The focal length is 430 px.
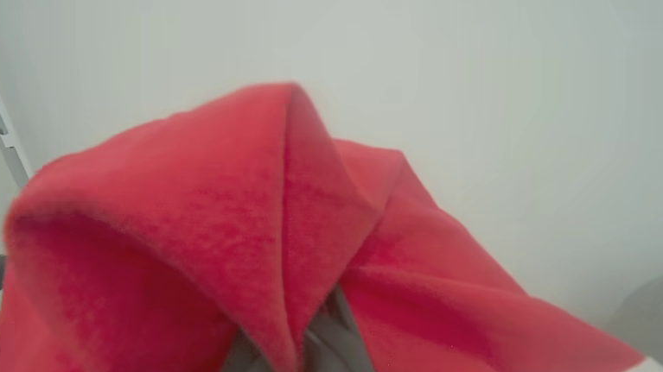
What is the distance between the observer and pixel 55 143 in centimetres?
76.1

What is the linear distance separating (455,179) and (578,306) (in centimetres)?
25.8

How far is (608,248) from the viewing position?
0.579 m

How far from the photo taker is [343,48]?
571 millimetres

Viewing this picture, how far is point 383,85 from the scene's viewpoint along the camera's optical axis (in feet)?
1.884

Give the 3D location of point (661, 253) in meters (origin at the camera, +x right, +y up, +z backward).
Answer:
(0.415, -0.086, -0.564)

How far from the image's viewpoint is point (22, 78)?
0.720m

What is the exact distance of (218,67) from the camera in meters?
0.625

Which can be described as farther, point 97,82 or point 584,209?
point 97,82

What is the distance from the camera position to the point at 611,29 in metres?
0.489

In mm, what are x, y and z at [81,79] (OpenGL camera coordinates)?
(-418, 179, -694)

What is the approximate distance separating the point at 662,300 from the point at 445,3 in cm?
38.1

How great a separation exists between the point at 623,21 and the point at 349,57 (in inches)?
11.62

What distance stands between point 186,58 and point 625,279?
2.240ft

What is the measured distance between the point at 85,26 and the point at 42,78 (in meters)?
0.142

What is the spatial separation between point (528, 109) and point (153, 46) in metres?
0.524

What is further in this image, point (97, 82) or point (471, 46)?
point (97, 82)

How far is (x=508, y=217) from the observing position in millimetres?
599

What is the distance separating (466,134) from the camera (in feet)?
1.874

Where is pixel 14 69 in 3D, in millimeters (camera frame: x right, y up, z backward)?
(-558, 208, -717)
